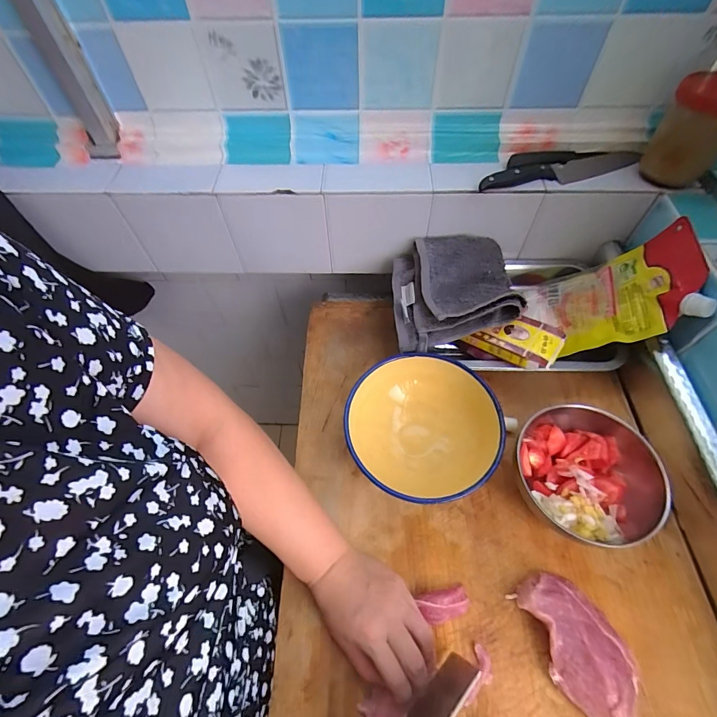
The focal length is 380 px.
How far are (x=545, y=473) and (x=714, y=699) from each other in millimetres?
228

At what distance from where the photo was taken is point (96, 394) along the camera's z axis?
0.697 feet

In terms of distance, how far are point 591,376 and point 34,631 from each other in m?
0.582

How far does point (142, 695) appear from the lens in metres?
0.194

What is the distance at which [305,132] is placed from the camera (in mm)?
553

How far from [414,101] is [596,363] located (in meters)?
0.434

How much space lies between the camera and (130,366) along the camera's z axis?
253 mm

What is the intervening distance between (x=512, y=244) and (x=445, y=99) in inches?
8.57

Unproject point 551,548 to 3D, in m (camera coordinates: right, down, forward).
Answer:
(0.213, 0.209, 0.421)

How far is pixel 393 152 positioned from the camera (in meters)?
0.544

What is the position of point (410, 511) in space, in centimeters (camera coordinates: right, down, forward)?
(6.1, 18.0, 45.0)

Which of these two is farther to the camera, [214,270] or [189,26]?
[214,270]

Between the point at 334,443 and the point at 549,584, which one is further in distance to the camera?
the point at 334,443

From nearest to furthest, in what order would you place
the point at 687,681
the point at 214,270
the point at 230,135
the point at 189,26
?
the point at 687,681 → the point at 189,26 → the point at 230,135 → the point at 214,270

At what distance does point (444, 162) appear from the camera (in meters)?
0.553

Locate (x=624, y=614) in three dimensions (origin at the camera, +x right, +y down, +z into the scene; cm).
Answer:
(27.0, 26.0, 38.9)

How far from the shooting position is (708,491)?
1.441ft

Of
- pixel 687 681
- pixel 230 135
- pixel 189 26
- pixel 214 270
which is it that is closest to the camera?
pixel 687 681

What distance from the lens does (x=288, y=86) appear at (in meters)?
0.525

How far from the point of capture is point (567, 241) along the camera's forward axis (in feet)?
1.853

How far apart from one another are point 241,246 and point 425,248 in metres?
0.286

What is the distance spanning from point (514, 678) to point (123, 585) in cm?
37.2

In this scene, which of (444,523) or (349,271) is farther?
(349,271)
